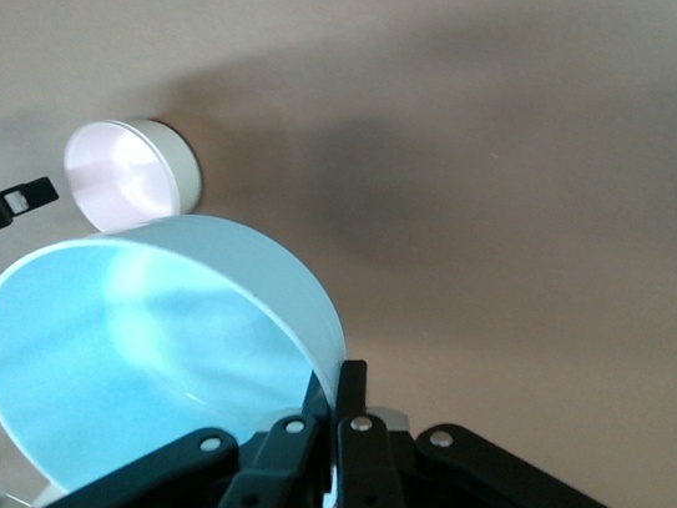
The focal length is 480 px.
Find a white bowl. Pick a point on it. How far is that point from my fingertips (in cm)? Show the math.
Where the fingertips would meet: at (340, 386), depth ≈ 16.4 cm
White bowl: at (173, 159), depth ≈ 42.0 cm
Forward = object depth - fingertip depth = 42.0 - 16.4 = 25.6 cm
Right of the fingertips ≈ -16.2 cm
Down from the fingertips ≈ -10.4 cm
Total distance = √(forward² + right² + down²) = √(25.6² + (-16.2)² + (-10.4)²) = 32.0 cm
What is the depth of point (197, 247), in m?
0.126
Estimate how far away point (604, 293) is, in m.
0.353
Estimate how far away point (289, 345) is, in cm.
17.6
